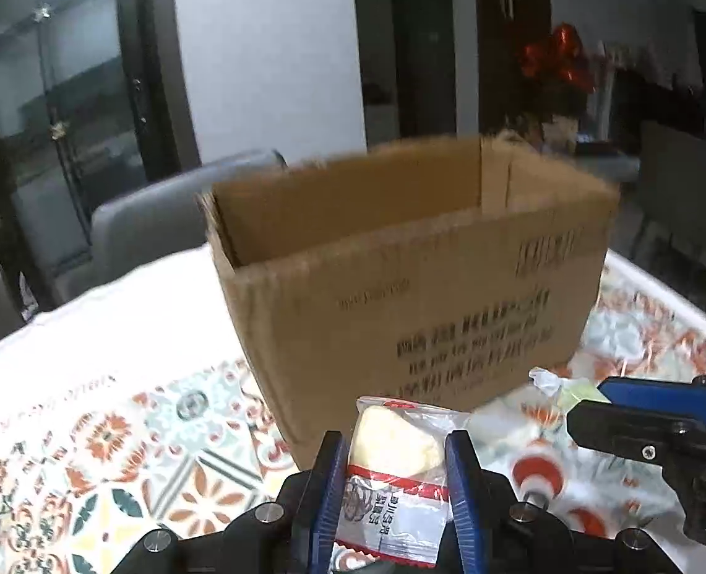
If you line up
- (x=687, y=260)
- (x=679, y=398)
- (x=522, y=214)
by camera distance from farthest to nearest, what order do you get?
1. (x=687, y=260)
2. (x=522, y=214)
3. (x=679, y=398)

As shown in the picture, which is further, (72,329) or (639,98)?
(639,98)

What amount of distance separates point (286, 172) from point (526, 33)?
267.1 cm

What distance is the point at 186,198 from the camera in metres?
0.589

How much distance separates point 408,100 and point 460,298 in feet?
11.279

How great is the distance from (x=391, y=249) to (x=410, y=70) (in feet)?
11.186

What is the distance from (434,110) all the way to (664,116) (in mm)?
2447

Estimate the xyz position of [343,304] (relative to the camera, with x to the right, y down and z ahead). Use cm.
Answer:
(-0.4, 0.7, 15.6)

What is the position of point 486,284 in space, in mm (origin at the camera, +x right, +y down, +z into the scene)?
(66, -2, 182)

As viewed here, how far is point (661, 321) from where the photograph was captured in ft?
0.971

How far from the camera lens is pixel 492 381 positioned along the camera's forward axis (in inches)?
9.23

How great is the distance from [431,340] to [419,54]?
326.5 centimetres

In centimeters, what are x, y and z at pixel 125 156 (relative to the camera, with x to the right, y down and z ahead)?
(-83.1, -50.2, 115.3)

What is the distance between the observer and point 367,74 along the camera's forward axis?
3358mm

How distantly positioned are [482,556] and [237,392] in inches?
10.55

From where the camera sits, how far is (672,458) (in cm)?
7.4

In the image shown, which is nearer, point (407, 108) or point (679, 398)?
point (679, 398)

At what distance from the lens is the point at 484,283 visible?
0.594 ft

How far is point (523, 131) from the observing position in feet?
7.719

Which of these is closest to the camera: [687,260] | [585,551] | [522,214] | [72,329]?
[585,551]

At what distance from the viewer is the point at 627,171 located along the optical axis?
242.7 centimetres

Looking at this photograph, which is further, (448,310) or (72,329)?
(72,329)

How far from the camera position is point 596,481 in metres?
0.182
